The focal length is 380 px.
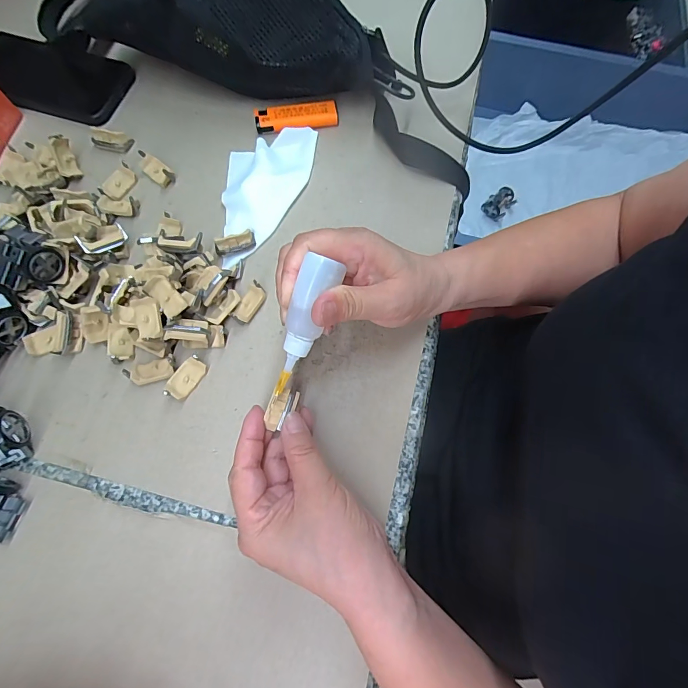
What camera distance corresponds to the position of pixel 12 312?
0.937 ft

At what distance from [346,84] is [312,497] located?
36.2cm

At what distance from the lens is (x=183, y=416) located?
0.288 meters

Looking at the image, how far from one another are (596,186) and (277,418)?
71.8cm

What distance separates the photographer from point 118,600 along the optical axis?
0.818 feet

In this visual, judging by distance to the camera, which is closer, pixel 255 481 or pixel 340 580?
pixel 340 580

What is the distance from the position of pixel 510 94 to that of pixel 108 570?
88.1 centimetres

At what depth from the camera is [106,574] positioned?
25.5cm

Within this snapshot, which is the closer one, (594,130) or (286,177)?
(286,177)

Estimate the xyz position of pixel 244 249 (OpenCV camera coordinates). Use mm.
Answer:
(-86, -81, 330)

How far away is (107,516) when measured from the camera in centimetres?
26.5

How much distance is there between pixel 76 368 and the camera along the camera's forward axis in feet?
0.986

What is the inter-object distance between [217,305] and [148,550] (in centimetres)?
18.2

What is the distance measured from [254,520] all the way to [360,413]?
0.108m

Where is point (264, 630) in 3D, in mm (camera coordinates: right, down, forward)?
(-51, 184, 245)

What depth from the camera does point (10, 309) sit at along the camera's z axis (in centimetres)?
28.4

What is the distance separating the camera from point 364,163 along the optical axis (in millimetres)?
367

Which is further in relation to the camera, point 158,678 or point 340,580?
point 158,678

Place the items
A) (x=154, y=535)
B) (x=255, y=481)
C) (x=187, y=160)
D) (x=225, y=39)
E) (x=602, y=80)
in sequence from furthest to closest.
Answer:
(x=602, y=80) → (x=187, y=160) → (x=225, y=39) → (x=154, y=535) → (x=255, y=481)

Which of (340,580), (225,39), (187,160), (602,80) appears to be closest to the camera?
(340,580)

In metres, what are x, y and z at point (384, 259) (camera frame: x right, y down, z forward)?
(0.025, -0.052, 0.236)

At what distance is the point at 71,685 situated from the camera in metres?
0.233

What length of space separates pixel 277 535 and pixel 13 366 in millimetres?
260
